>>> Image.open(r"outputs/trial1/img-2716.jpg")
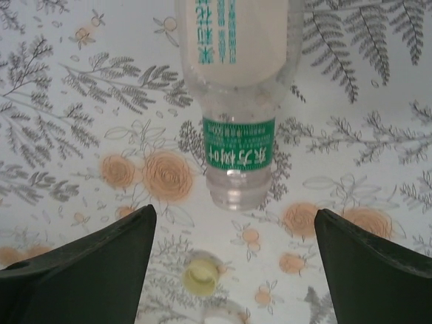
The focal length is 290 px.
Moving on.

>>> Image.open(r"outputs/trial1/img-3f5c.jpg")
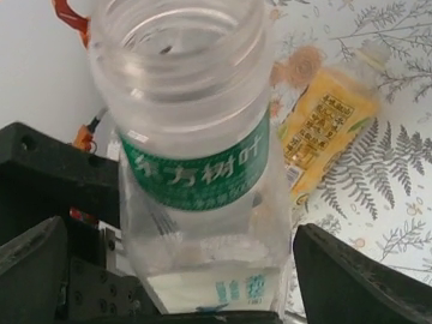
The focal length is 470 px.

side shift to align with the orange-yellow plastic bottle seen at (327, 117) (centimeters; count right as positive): 12.3
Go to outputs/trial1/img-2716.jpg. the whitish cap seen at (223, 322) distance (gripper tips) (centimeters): 16.1
